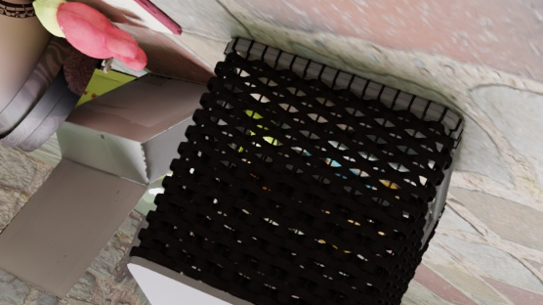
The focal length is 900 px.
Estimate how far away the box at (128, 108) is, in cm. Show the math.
Edges: (70, 114), (182, 137)
True span parallel to the image plane ≈ 16.6 cm
Span in pixels = √((182 − 70)² + (137 − 114)²) = 114 px
Distance = focal length × true span ÷ span in pixels = 900 × 16.6 ÷ 114 = 131.1 cm
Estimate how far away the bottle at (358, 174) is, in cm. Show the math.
Edges: (325, 158), (396, 190)
True span parallel to the image plane ≈ 10.4 cm
Span in pixels = √((396 − 325)² + (190 − 158)²) = 78 px
Distance = focal length × true span ÷ span in pixels = 900 × 10.4 ÷ 78 = 120.0 cm
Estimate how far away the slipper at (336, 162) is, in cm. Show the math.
Edges: (264, 137), (434, 163)
True span parallel to the image plane ≈ 21.3 cm
Span in pixels = √((434 − 264)² + (163 − 137)²) = 172 px
Distance = focal length × true span ÷ span in pixels = 900 × 21.3 ÷ 172 = 111.5 cm
